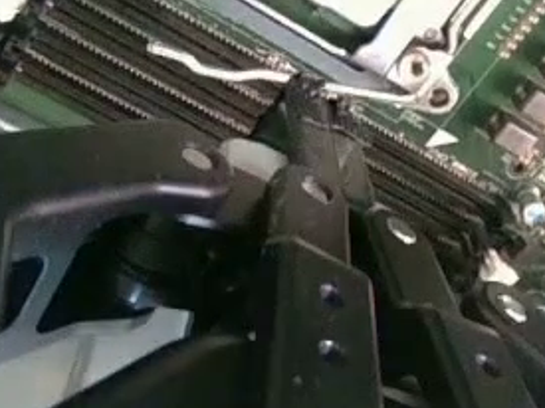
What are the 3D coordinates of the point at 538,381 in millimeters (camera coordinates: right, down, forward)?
(36, 24, 107)

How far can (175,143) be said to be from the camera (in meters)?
0.110

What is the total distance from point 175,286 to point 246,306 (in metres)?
0.017

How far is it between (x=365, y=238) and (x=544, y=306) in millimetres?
133

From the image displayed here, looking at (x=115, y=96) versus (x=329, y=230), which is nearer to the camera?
(x=329, y=230)

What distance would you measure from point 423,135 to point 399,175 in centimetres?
1.3

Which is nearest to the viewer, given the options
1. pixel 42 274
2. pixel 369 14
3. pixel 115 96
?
pixel 42 274

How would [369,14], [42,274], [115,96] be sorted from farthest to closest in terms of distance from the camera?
[115,96] > [369,14] > [42,274]

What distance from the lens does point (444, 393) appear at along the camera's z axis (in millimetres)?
89

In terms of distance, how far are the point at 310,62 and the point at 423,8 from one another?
0.032 metres

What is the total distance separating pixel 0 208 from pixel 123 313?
0.099 feet

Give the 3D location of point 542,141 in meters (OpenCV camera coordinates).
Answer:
(0.072, -0.017, 0.212)

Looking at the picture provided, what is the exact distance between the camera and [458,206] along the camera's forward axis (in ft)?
0.728

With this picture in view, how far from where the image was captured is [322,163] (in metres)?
0.132

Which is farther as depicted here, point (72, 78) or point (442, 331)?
point (72, 78)

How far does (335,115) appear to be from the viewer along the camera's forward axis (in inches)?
6.15

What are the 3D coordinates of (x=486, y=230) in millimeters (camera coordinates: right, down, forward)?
(59, 7, 220)

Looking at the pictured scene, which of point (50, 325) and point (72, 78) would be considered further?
point (72, 78)

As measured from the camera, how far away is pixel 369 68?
0.194 meters

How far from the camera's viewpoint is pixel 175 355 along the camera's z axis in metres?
0.082

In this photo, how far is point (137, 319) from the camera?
0.109 m

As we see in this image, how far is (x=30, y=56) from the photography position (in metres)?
0.196
